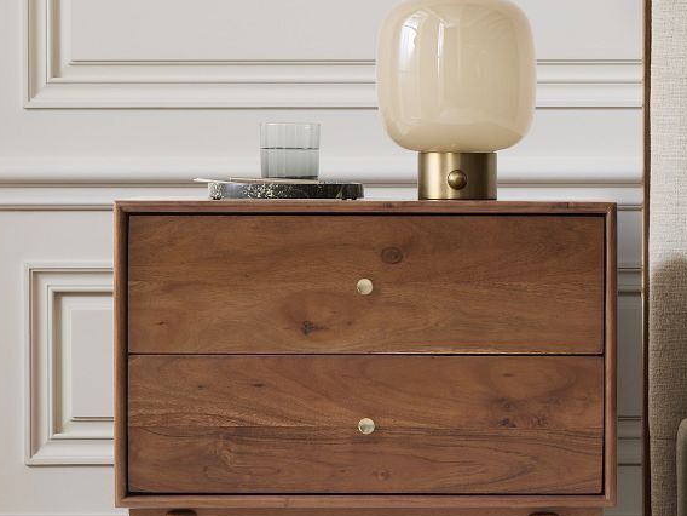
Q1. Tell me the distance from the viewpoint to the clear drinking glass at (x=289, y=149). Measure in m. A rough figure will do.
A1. The clear drinking glass at (x=289, y=149) sits about 2.01 metres away.

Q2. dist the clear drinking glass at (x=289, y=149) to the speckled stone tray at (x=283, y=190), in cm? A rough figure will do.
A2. The distance is about 8 centimetres.

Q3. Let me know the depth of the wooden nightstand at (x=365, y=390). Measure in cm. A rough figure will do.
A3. Depth: 189 centimetres.

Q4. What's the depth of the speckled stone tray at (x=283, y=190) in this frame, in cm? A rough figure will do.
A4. Maybe 195 centimetres.

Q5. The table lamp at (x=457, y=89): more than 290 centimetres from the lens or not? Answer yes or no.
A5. No

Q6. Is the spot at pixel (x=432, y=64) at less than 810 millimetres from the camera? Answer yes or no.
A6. No

